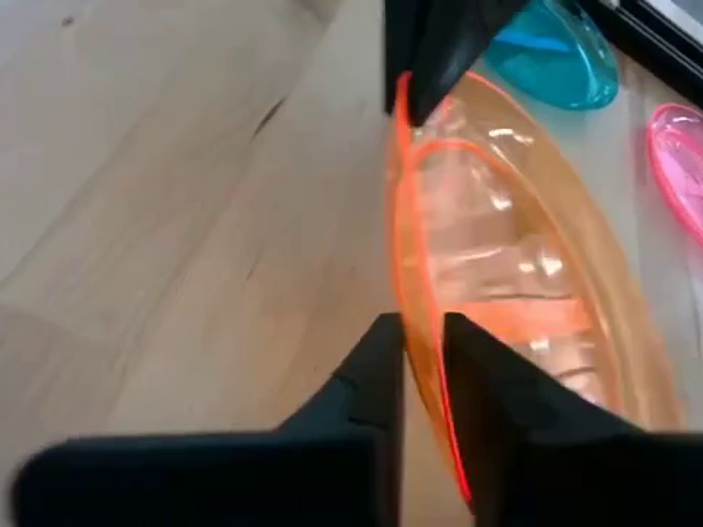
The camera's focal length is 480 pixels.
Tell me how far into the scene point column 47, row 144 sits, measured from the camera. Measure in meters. 0.17m
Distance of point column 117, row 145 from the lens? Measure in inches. 7in
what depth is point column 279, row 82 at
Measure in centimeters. 23cm
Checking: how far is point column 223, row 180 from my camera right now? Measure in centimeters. 20cm
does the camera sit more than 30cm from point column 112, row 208 no
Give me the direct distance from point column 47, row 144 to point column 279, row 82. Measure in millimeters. 104mm
